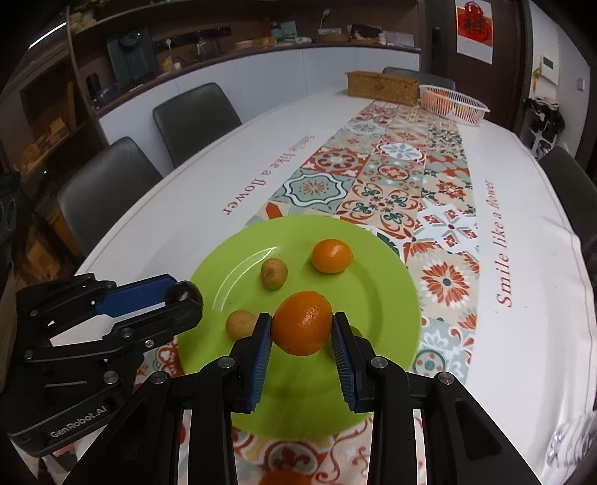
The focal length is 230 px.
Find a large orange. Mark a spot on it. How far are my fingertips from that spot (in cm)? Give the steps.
Where the fingertips would meet: at (304, 320), depth: about 12.9 cm
Large orange: at (301, 324), depth: about 10.5 cm
Forward = object depth - fingertip depth = 10.5 - 12.9 = -2.4 cm
Right of the fingertips: about -0.1 cm
Down from the fingertips: about -0.5 cm
Straight-line distance = sqrt(forward^2 + right^2 + down^2) = sqrt((-2.4)^2 + (-0.1)^2 + (-0.5)^2) = 2.5 cm
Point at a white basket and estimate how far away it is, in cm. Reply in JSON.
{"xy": [452, 105], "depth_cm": 48.0}
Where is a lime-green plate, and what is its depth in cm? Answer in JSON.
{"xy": [301, 404], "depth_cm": 14.5}
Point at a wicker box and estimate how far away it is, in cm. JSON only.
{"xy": [399, 90], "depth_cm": 57.5}
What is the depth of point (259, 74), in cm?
104.6
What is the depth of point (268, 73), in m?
1.10
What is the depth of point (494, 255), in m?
0.21
